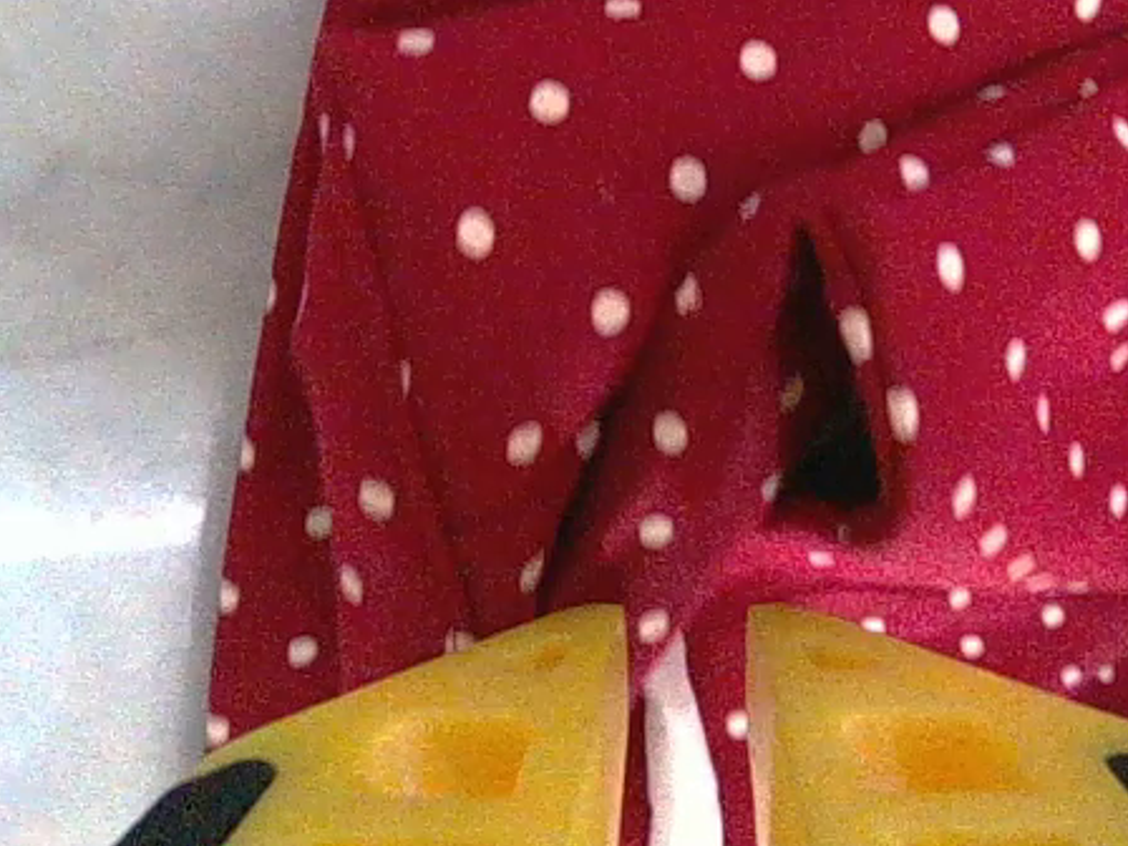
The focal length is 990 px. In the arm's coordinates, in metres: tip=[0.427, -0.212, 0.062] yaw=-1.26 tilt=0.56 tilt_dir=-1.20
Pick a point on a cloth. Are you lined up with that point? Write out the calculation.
Cloth: at (900, 167)
Spot straight below the gripper: (671, 636)
Error right in the picture: about 0.023 m
Error up in the picture: about 0.043 m
Picture right, in the arm's axes = (cos(yaw), sin(yaw)) = (cos(-1.26), sin(-1.26)) = (0.306, -0.952)
Picture up, in the arm's axes = (-sin(yaw), cos(yaw)) = (0.952, 0.306)
Move = error right * picture right + error up * picture up = 0.023 * (0.306, -0.952) + 0.043 * (0.952, 0.306) = (0.048, -0.009) m
Goal = tip + move = (0.427, -0.212) + (0.048, -0.009) = (0.475, -0.221) m
Distance to move = sqrt(0.048^2 + (-0.009)^2) = 0.049 m
Lined up (within 0.02 m)? 0.049 >= 0.02, so no
